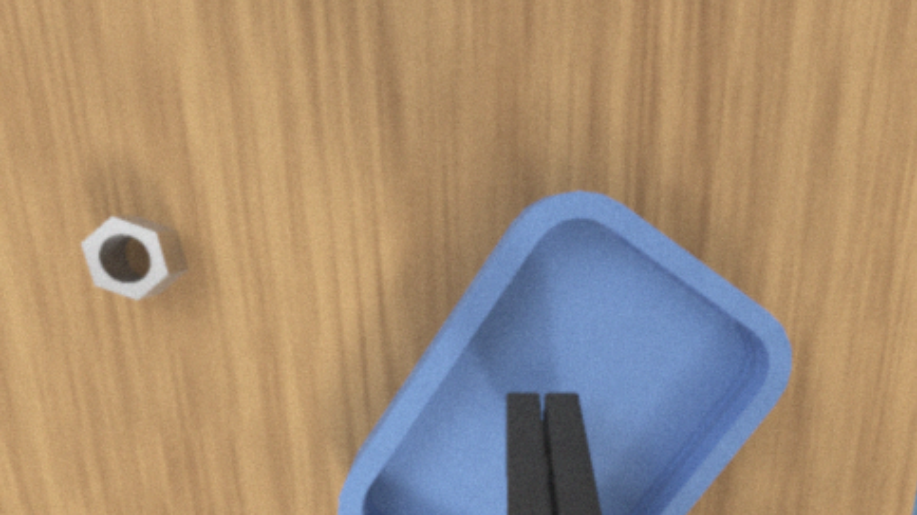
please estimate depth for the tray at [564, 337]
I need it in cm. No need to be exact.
12

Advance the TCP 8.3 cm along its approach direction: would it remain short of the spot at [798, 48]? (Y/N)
N

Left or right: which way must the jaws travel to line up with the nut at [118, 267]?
left

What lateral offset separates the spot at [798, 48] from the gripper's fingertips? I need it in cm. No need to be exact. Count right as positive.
+6

